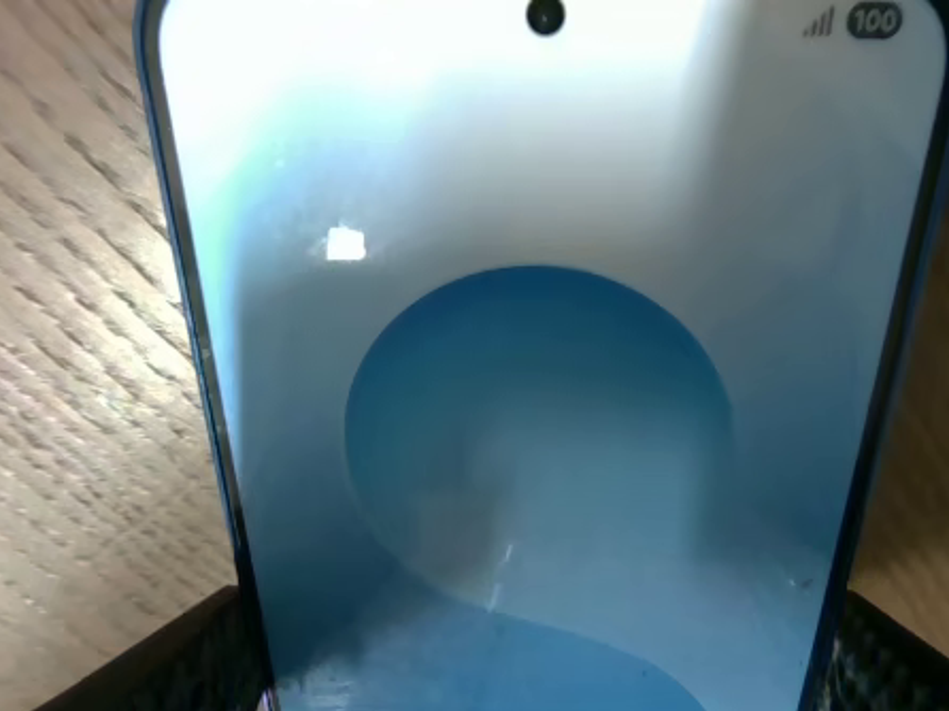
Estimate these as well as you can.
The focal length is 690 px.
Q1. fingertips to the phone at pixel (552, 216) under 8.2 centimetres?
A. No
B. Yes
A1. B

